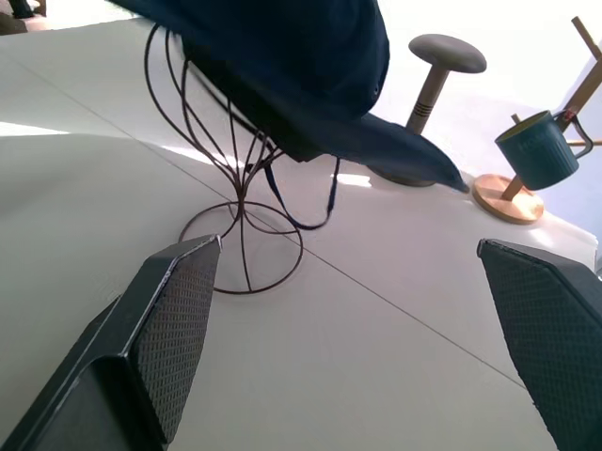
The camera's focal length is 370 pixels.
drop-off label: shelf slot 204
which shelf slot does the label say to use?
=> the label says shelf slot 204.
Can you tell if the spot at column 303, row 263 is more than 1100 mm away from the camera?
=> no
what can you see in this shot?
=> there's a dark blue cap on a wire stand, a mug on a wooden stand, a grey mushroom-shaped stand and two gripper fingers on a pale table.
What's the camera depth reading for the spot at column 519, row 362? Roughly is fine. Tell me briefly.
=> I'd say 83 mm.
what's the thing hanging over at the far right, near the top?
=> it's a mug hanging on a wooden stand.
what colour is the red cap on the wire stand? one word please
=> blue
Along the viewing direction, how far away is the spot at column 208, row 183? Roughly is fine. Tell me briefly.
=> 525 mm from the camera.
